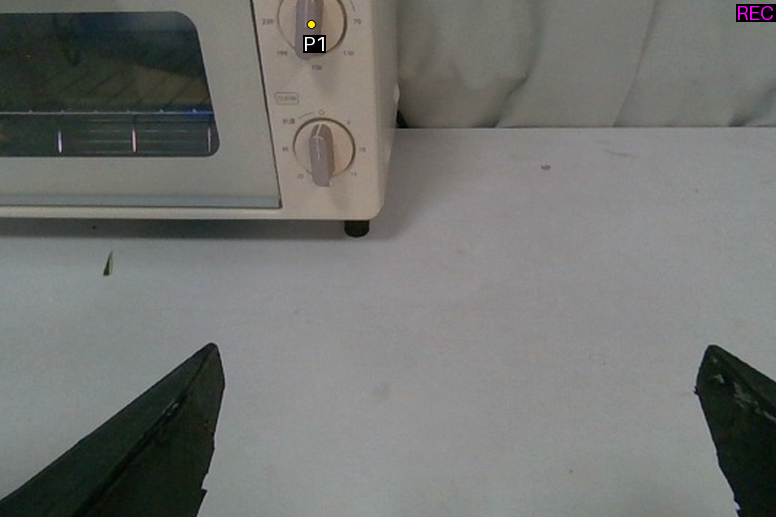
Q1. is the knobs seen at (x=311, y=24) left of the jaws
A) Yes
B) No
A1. A)

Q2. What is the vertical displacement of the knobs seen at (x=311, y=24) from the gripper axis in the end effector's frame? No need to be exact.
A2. up 11 mm

